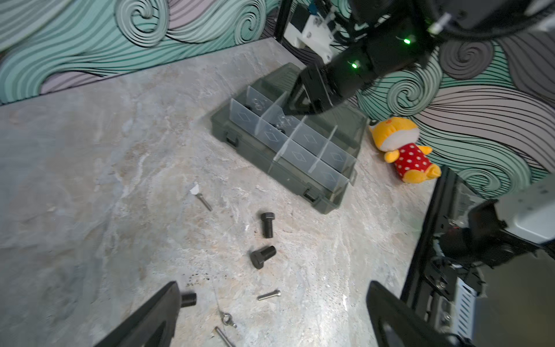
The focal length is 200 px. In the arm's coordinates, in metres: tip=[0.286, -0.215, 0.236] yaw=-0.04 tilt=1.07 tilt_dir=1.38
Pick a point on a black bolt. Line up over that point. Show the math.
Black bolt: pixel (263, 254)
Where the gripper would land: (233, 304)
Offset right in the picture: about 0.040 m
Offset up in the picture: about 0.063 m
Picture right, in the arm's axes = (cos(yaw), sin(yaw)) = (cos(-0.04), sin(-0.04)) = (0.999, -0.040)
Picture up, in the arm's axes = (-sin(yaw), cos(yaw)) = (0.040, 0.999)
Move = offset right * picture right + offset up * picture up = 0.040 * (0.999, -0.040) + 0.063 * (0.040, 0.999) = (0.042, 0.061) m
Goal = tip + move = (0.286, -0.215) + (0.042, 0.061) = (0.328, -0.154) m
Length of the move = sqrt(0.042^2 + 0.061^2) = 0.074 m
Lined up before the move (within 0.02 m)? 0.074 >= 0.02, so no
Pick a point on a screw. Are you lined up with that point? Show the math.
Screw: pixel (276, 293)
Where the gripper would land: (233, 304)
Offset right in the picture: about 0.065 m
Offset up in the picture: about 0.014 m
Picture right, in the arm's axes = (cos(yaw), sin(yaw)) = (cos(-0.04), sin(-0.04)) = (0.999, -0.040)
Picture up, in the arm's axes = (-sin(yaw), cos(yaw)) = (0.040, 0.999)
Move = offset right * picture right + offset up * picture up = 0.065 * (0.999, -0.040) + 0.014 * (0.040, 0.999) = (0.065, 0.011) m
Goal = tip + move = (0.286, -0.215) + (0.065, 0.011) = (0.351, -0.204) m
Length of the move = sqrt(0.065^2 + 0.011^2) = 0.066 m
Lined up (within 0.02 m)? 0.066 >= 0.02, so no
